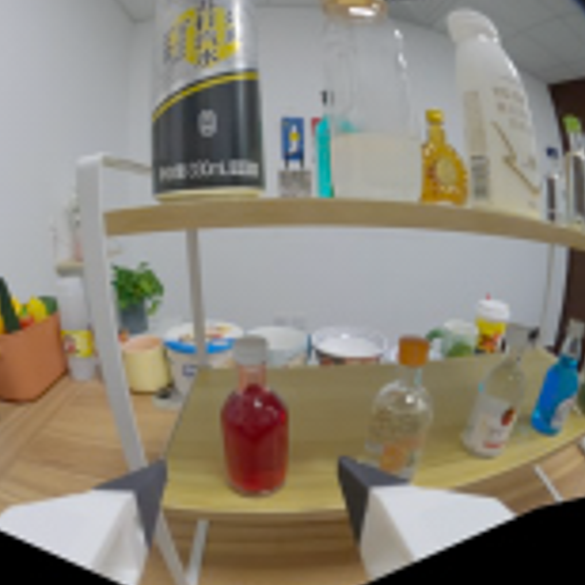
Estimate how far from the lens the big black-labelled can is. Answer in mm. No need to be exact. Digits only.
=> 118
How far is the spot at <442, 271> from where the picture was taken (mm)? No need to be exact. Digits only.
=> 2090
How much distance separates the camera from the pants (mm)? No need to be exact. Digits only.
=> Pants not visible
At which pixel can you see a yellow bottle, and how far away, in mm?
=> <442, 161>, 252 mm
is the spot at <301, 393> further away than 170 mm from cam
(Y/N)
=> Y
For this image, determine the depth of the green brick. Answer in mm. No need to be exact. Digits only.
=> Not found
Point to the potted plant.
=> <138, 290>
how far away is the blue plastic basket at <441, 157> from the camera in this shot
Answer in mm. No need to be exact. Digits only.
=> Blue plastic basket not found
